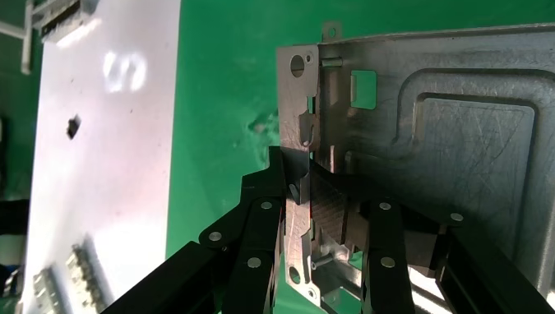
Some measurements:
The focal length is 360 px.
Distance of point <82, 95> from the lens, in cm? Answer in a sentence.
Seen from the camera, point <82, 95> lies at a depth of 53.5 centimetres.
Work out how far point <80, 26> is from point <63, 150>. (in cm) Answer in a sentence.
Point <63, 150> lies at a distance from point <80, 26> of about 20.0 centimetres.
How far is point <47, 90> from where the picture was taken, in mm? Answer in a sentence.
The distance from the camera to point <47, 90> is 586 millimetres.
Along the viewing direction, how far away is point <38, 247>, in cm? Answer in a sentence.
From where the picture was taken, point <38, 247> is about 60.4 centimetres away.
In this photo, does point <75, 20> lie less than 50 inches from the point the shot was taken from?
Yes
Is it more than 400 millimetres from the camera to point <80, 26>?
Yes
